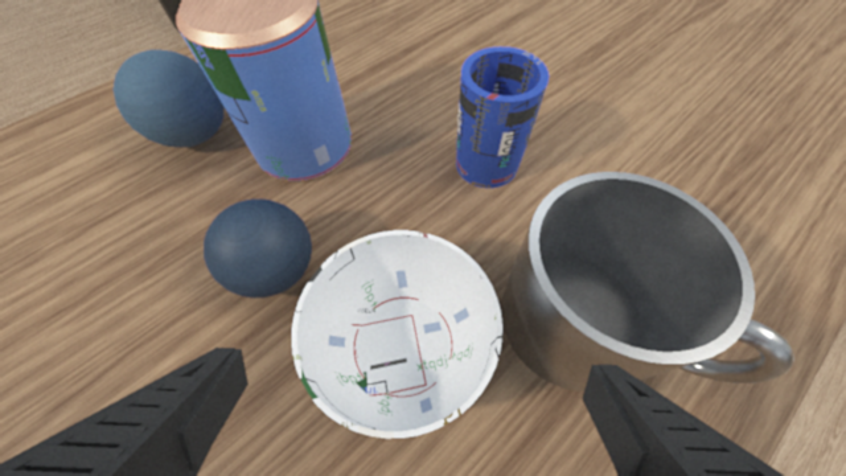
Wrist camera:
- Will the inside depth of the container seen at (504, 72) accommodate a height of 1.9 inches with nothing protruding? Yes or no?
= Yes
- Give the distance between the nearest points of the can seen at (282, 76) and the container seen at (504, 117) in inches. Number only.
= 3.1
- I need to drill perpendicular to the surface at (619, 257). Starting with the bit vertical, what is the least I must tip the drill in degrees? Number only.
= 88
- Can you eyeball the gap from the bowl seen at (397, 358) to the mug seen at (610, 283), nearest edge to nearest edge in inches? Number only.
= 0.4
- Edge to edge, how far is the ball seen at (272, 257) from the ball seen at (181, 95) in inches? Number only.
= 3.5
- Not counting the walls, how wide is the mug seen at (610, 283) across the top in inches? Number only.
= 3.1
